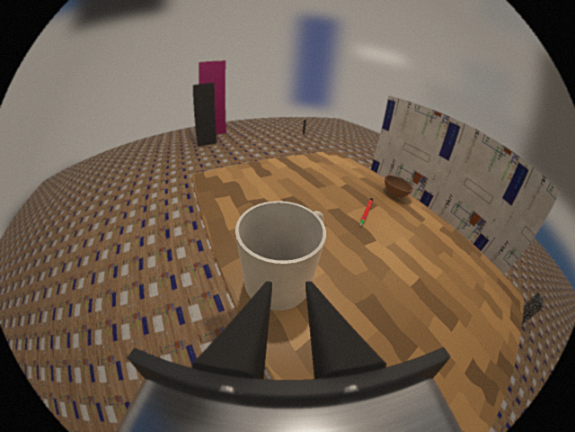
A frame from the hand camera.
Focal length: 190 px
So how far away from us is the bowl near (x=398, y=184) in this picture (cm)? The depth is 47.6 cm.
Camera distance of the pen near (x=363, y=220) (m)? 0.345 m.
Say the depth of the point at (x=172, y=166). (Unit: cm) The depth is 196.3 cm.
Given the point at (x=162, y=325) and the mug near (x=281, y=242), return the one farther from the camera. That's the point at (x=162, y=325).
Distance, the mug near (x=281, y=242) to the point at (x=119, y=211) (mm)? roughly 1800 mm
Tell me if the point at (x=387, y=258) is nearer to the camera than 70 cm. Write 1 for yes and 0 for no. 1
